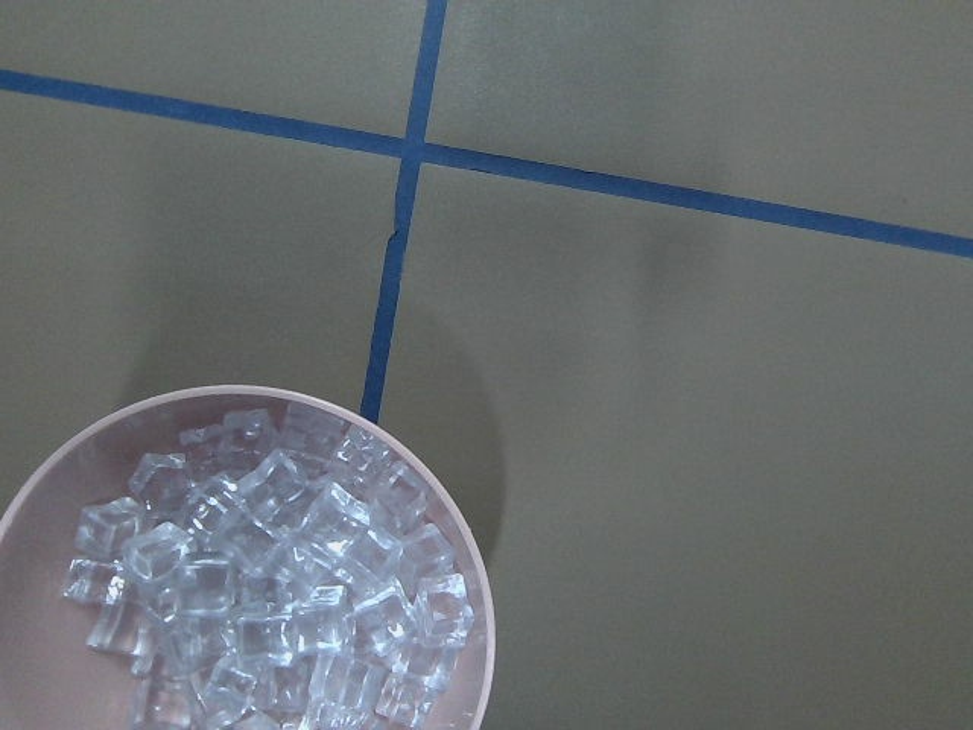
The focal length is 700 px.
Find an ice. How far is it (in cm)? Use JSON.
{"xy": [107, 525], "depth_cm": 31.2}
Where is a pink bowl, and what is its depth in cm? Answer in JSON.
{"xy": [55, 683], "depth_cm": 30.0}
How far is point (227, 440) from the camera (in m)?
0.317
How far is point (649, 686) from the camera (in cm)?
37.9
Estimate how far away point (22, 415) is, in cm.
36.0
